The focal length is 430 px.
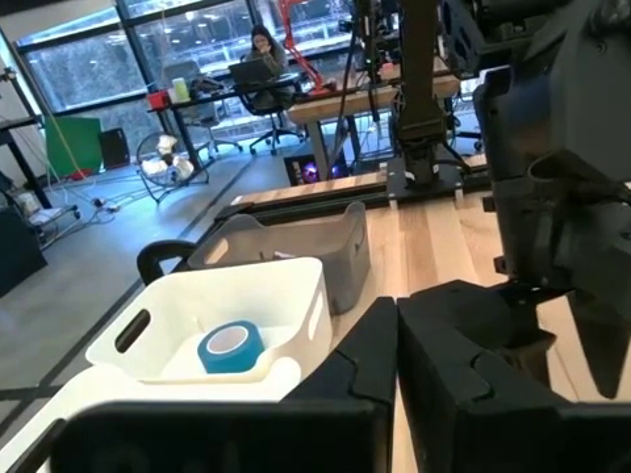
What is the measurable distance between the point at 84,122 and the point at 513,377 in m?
5.167

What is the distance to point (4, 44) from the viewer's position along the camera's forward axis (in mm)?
4306

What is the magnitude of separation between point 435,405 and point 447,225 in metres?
0.558

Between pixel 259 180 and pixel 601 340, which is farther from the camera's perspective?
pixel 259 180

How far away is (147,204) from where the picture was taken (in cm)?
422.1

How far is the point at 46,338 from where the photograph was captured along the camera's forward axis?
7.878 ft

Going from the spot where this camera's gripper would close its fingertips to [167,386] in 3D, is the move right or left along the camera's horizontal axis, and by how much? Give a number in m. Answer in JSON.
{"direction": "left", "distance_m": 0.137}

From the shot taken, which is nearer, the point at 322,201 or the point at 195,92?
the point at 322,201

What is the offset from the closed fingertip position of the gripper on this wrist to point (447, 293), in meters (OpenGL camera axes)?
(0.057, -0.013, -0.135)

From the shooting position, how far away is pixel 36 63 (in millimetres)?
4661

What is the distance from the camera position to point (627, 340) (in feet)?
0.807

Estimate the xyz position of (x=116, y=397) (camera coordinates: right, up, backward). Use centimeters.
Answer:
(-15.5, -12.6, -34.7)

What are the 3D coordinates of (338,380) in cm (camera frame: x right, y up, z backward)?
(0.4, -2.2, -6.3)

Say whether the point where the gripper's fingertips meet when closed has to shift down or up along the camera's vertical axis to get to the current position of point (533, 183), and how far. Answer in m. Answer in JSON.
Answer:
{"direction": "up", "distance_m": 0.049}

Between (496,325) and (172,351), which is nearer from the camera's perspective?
(496,325)

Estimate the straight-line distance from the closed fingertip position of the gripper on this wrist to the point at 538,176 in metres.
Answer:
0.146

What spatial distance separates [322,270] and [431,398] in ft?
1.226

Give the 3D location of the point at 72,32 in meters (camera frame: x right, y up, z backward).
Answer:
(-2.390, 2.031, -4.474)

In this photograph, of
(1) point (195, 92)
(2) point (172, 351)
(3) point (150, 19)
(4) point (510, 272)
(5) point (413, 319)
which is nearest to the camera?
(5) point (413, 319)

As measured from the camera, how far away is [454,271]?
0.492 m

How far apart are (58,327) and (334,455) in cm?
285.7

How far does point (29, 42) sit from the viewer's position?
457.8cm

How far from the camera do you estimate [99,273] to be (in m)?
3.027

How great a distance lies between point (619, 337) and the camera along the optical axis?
0.807 ft

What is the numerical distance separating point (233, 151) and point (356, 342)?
16.450 feet

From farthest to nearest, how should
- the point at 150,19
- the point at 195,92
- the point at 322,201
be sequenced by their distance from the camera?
the point at 150,19 > the point at 195,92 > the point at 322,201

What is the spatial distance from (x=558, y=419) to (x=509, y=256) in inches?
9.08
